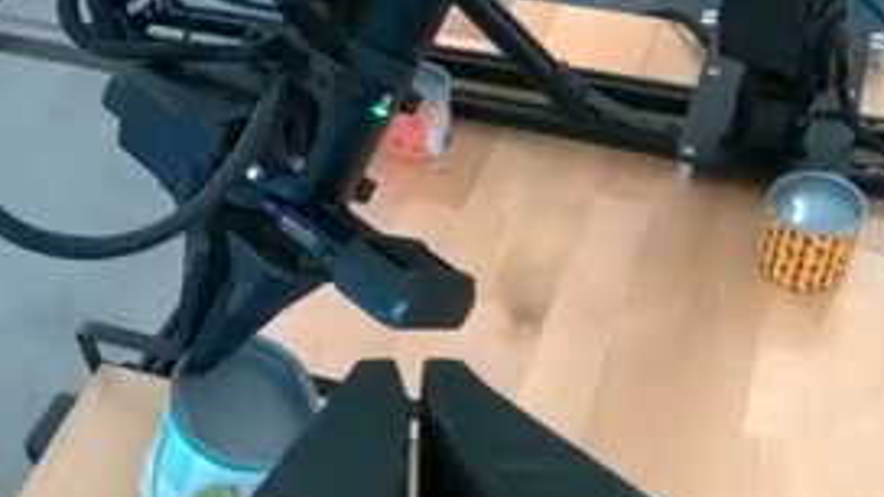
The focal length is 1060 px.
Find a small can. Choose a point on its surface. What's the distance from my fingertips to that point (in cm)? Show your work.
Where the fingertips would meet: pixel (405, 419), depth ≈ 10.9 cm
Small can: pixel (817, 199), depth ≈ 73.2 cm
Forward = object depth − fingertip depth = 73.2 − 10.9 = 62.3 cm
Right of the fingertips ≈ 34.9 cm
Down from the fingertips ≈ -4.7 cm
Straight-line distance = √(forward² + right² + down²) = √(62.3² + 34.9² + (-4.7)²) = 71.6 cm
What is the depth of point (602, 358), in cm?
73.3
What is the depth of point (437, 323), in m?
0.40
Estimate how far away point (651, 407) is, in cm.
70.0
